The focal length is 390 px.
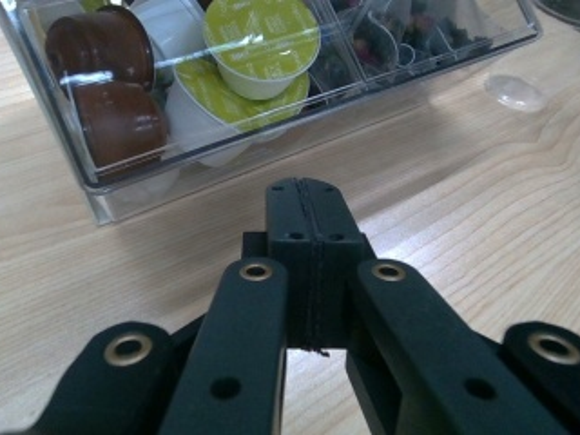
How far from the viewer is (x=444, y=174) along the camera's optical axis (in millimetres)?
270

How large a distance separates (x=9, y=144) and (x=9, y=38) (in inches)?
4.82

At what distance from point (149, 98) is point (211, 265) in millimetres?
91

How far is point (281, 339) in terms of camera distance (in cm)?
6.1

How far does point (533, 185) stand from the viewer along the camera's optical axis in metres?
0.274

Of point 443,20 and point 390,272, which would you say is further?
point 443,20

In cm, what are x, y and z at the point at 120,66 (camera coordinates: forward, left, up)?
(17.6, 7.8, 6.9)

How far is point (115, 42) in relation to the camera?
0.175 metres

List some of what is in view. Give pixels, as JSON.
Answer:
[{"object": "clear organizer", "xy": [115, 194]}]

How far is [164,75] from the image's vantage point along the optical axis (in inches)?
7.67

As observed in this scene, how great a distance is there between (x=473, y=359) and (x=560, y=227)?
0.811ft

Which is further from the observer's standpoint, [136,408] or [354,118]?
[354,118]

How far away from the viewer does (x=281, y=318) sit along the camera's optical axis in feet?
0.213

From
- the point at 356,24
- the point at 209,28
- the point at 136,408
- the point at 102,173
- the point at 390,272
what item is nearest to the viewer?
the point at 136,408

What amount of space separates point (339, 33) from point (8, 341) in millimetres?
229

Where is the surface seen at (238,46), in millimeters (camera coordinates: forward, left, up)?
(172, 23, 76)

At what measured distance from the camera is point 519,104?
32.5 cm

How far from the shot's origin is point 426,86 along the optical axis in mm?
246
